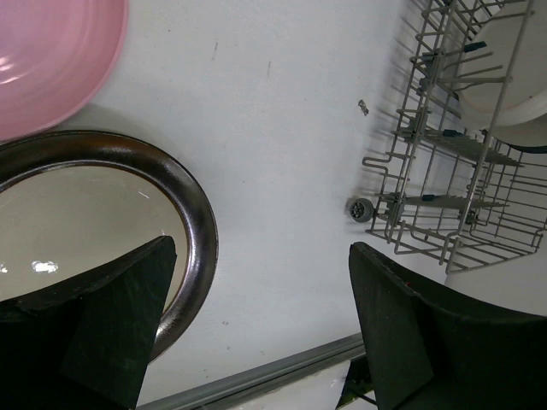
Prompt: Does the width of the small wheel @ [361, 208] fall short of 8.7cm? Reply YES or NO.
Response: YES

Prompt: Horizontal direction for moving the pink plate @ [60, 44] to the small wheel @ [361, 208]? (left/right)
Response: right

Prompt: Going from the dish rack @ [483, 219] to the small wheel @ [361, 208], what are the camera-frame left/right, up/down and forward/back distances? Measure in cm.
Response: left: 36.9; up: 2.7; back: 30.6

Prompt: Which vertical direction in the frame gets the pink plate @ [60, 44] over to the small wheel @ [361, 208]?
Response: down

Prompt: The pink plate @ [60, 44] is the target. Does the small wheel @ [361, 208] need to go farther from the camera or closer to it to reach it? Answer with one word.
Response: closer

